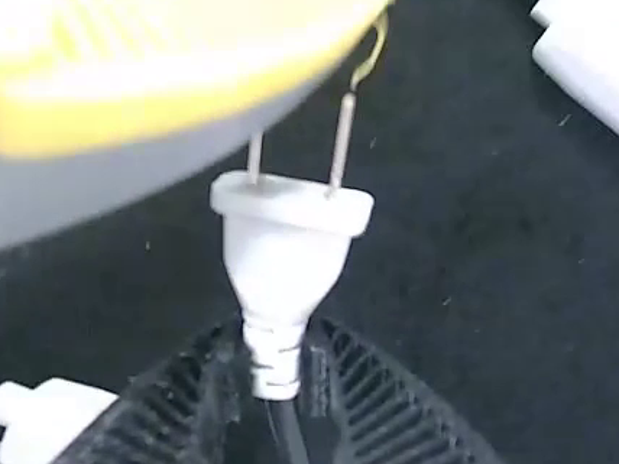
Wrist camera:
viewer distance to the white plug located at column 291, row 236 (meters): 0.113
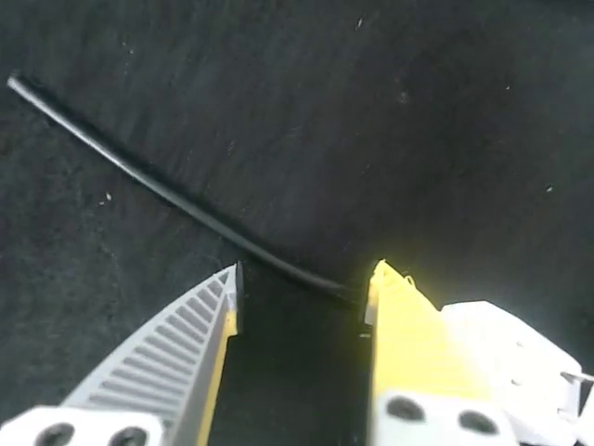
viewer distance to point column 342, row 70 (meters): 0.122
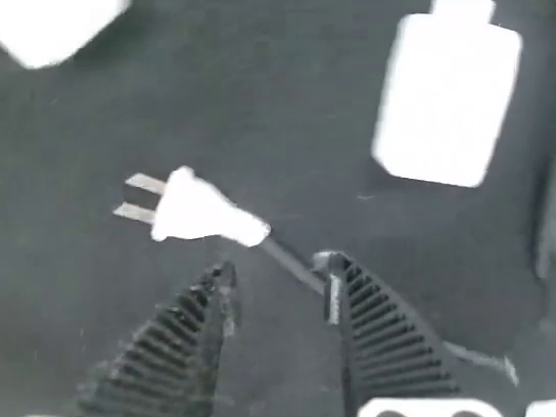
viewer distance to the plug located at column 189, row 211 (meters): 0.172
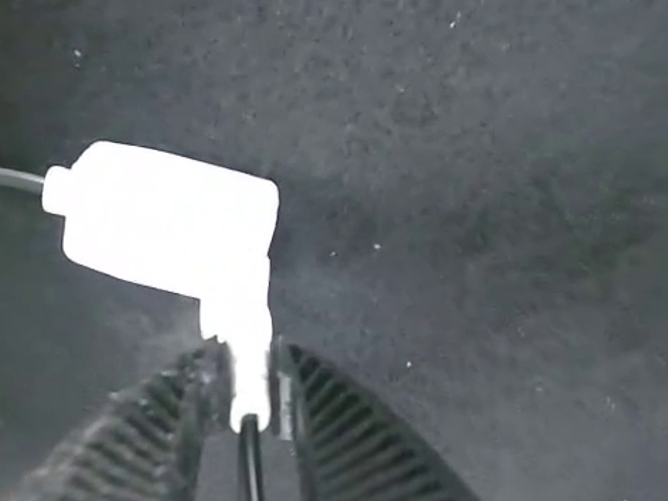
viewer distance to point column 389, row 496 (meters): 0.089
